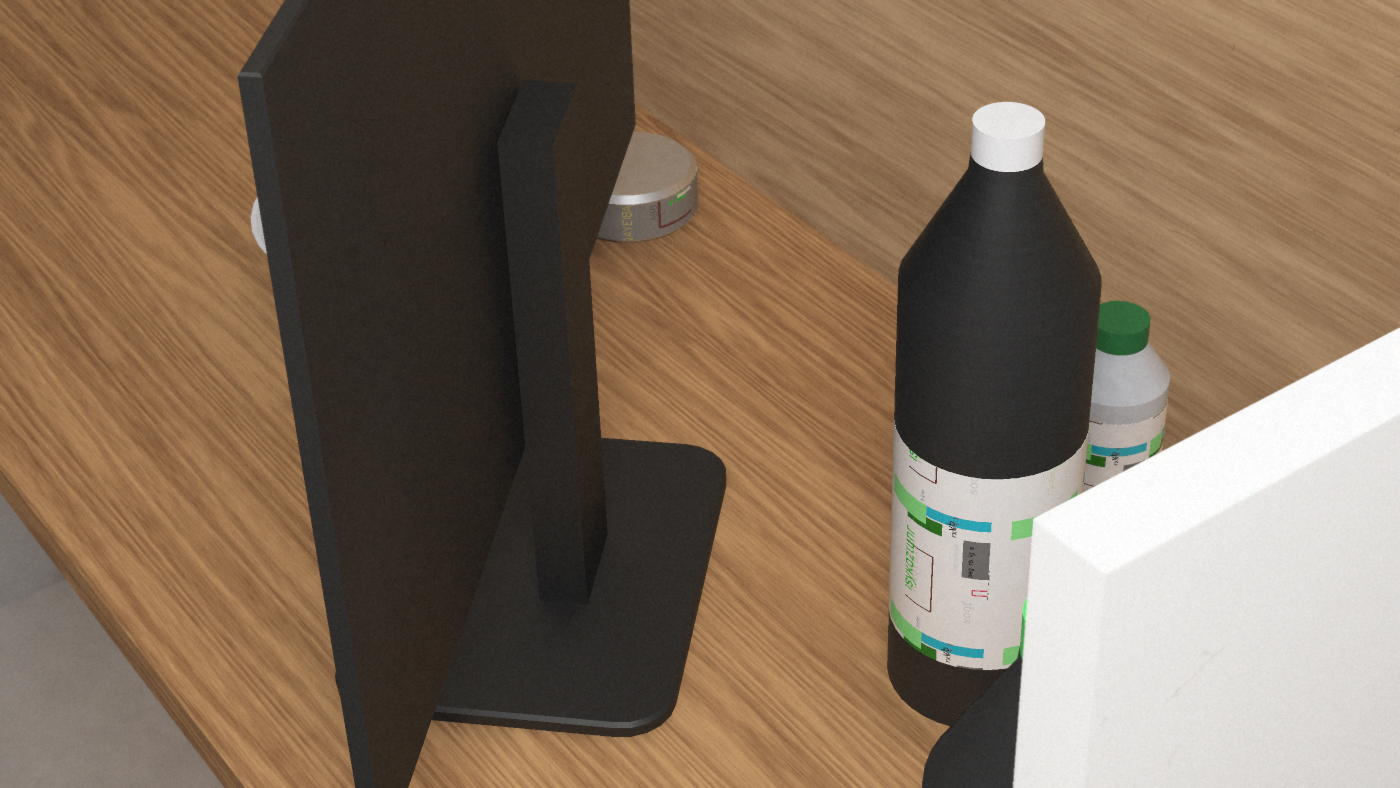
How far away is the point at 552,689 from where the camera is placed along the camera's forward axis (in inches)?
45.07

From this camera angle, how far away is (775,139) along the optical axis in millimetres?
1924

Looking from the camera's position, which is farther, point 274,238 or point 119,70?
point 119,70

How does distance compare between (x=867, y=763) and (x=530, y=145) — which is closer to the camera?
(x=530, y=145)

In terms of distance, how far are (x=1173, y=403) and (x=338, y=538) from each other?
0.904 metres

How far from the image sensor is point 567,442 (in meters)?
1.131

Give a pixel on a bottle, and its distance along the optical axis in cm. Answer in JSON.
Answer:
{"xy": [984, 411], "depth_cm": 101.4}

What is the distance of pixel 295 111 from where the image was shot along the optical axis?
75.9 cm

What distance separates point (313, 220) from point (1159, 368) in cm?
55.8

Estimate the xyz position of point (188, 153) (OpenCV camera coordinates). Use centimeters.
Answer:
(-34.2, -16.1, 157.7)

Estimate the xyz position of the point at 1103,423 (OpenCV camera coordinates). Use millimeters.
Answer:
(206, 15, 1204)

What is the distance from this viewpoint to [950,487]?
41.14 inches

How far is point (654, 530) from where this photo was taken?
4.061 ft

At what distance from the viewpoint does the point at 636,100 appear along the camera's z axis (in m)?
2.095

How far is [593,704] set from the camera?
1136mm

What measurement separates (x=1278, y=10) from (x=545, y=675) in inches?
23.93

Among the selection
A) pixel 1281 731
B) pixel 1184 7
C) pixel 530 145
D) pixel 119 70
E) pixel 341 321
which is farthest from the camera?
pixel 119 70

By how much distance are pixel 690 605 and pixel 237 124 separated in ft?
1.951
